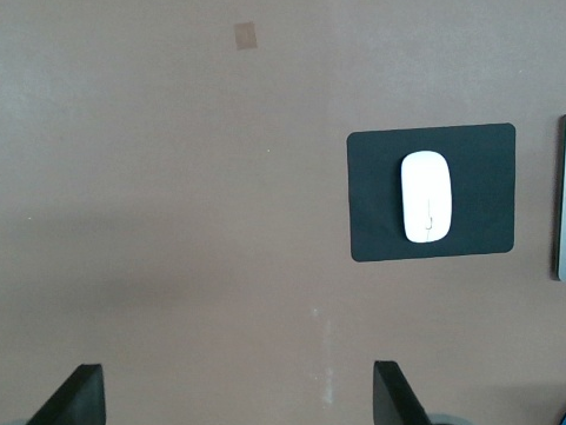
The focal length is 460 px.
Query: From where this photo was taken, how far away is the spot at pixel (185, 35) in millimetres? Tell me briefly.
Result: 521 mm or so.
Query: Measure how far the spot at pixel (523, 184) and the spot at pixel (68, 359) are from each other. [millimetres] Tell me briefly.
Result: Close to 620 mm.
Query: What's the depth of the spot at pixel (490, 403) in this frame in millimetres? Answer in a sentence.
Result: That's 622 mm.
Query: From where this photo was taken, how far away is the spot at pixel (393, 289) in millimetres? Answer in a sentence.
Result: It's roughly 588 mm from the lens.
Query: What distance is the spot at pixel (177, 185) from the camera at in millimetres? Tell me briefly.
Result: Depth: 553 mm.
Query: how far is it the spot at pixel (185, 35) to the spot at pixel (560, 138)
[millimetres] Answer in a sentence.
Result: I'd say 468 mm.
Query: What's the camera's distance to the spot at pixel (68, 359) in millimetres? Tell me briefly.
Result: Roughly 590 mm.
